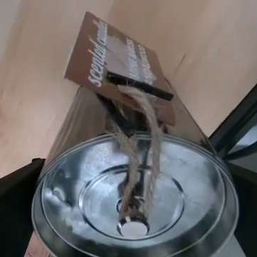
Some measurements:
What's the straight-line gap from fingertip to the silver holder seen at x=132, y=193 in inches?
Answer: 1.1
